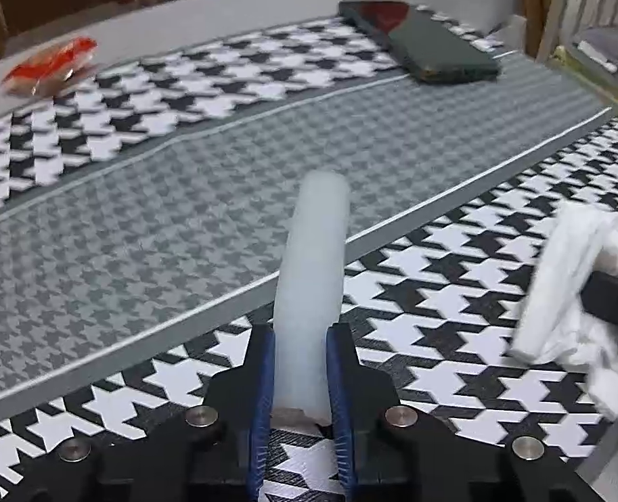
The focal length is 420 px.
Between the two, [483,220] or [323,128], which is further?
[323,128]

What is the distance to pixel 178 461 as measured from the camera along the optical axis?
0.066 m

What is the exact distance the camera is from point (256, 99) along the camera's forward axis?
244mm

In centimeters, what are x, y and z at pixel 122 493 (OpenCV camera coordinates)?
(-3.5, 4.6, 6.3)

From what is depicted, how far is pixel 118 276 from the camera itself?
0.511 feet

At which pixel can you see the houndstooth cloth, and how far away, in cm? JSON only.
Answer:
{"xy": [174, 225], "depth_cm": 17.4}

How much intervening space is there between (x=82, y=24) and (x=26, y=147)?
3239mm

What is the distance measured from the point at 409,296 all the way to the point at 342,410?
2.95 inches

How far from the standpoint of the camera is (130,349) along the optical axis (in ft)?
0.445

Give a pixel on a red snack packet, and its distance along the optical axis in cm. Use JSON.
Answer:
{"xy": [49, 66], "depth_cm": 24.6}

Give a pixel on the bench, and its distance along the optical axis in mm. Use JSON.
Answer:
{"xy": [432, 137], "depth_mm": 221}

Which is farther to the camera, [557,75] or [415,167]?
[557,75]

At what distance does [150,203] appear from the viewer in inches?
7.22

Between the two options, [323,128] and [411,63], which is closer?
[323,128]

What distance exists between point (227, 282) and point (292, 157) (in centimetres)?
8.0

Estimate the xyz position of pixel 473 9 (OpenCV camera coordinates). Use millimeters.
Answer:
(787, -1124, 1615)

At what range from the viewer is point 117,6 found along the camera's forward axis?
9.021ft

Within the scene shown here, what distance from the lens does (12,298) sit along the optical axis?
0.145 meters

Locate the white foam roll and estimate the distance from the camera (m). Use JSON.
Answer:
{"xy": [313, 272], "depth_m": 0.146}

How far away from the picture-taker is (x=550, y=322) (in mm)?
129

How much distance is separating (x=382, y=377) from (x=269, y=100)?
0.639 feet
